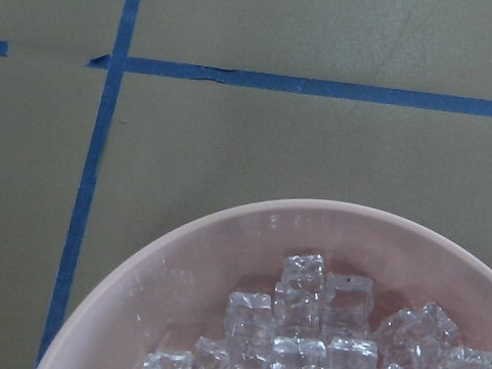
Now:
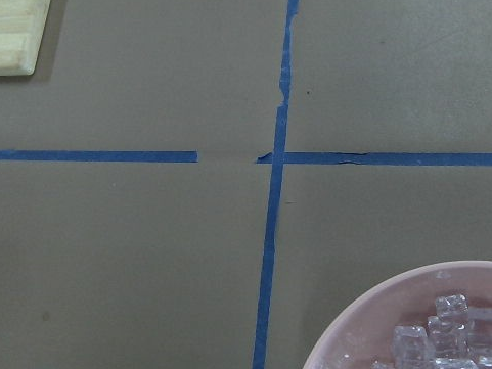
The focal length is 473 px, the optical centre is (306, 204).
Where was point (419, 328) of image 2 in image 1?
[264, 297]
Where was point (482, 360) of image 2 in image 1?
[335, 343]
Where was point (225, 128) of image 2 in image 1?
[51, 15]
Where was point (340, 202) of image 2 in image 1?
[191, 129]
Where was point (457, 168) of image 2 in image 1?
[344, 101]
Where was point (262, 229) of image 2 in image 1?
[82, 154]
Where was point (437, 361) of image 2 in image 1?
[276, 341]
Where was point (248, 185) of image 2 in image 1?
[71, 94]
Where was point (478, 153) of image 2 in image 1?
[371, 87]
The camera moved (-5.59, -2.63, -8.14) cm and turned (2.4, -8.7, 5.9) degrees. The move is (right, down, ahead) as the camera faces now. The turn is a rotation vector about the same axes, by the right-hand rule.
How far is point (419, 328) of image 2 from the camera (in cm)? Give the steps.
In image 1: (264, 297)
Lens distortion: small
Without the rotation = (264, 297) rotated by (-2.4, 8.7, -5.9) degrees = (347, 318)
Shift in x = 347 - 419 = -72 px
Pixels from centre = 347 - 306 = 41 px
Depth = (focal length * move right - pixels from centre * move ahead) / shift = (473 * (-5.59) - 41 * (-8.14)) / (-72) = (-2644.07 - (-333.74)) / (-72) = -2310.33 / (-72) = 32.1 cm
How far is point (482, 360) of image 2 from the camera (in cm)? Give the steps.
In image 1: (335, 343)
Lens distortion: small
Without the rotation = (335, 343) rotated by (-2.4, 8.7, -5.9) degrees = (425, 361)
Shift in x = 425 - 482 = -57 px
Pixels from centre = 425 - 306 = 119 px
Depth = (focal length * move right - pixels from centre * move ahead) / shift = (473 * (-5.59) - 119 * (-8.14)) / (-57) = (-2644.07 - (-968.66)) / (-57) = -1675.41 / (-57) = 29.4 cm
